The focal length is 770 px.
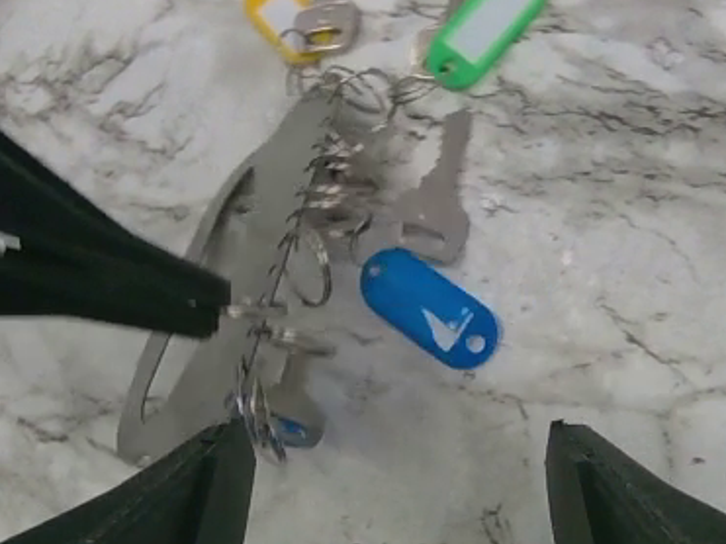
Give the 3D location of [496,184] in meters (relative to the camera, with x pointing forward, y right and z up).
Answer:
(0.248, 0.043, 0.028)

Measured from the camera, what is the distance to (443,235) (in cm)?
25.2

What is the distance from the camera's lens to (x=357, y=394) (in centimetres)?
25.3

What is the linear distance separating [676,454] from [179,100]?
0.234 m

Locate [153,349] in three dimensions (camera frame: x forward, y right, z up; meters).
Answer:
(0.279, -0.074, -0.028)

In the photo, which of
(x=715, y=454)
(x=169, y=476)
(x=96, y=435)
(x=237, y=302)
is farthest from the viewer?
(x=96, y=435)

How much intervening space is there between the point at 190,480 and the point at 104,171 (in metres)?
0.245

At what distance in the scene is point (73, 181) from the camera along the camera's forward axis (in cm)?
34.2

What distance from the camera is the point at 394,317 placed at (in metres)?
0.241

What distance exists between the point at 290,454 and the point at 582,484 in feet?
0.522

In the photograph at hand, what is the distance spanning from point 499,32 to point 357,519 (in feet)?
0.549

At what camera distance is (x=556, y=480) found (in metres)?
0.140

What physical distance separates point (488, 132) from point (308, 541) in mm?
147

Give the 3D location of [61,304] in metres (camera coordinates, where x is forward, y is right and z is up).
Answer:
(0.164, -0.062, -0.007)

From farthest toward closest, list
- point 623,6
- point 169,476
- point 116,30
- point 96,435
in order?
point 116,30 → point 96,435 → point 623,6 → point 169,476

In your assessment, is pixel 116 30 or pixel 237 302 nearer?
pixel 237 302

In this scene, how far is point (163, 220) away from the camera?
312 millimetres

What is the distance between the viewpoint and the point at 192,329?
0.187 m

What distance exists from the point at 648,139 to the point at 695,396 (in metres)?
0.078

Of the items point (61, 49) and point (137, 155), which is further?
point (61, 49)

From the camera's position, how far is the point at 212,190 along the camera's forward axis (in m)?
0.304

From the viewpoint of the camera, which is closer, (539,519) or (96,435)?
(539,519)

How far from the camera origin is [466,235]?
0.249 m
